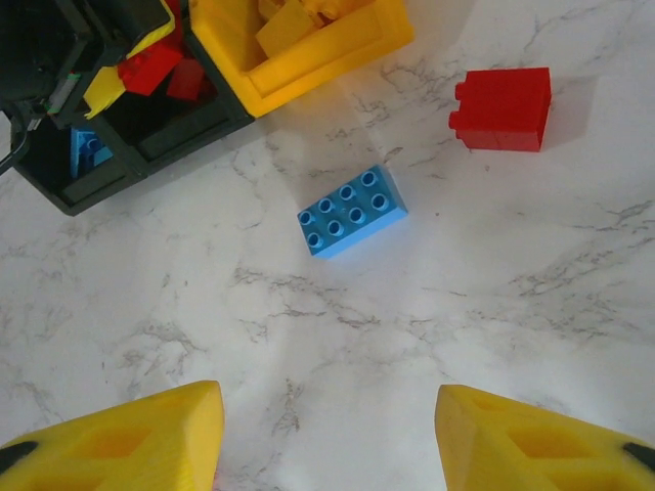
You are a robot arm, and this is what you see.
- In a copy of this image mirrored top-to-bottom, is the blue lego near 366,204 to the left or right of the red lego near 501,115?
- Left
- With zero at the image's left edge, would a horizontal ruler reading at the blue lego near 366,204 exceed one at the red lego near 501,115?
- No
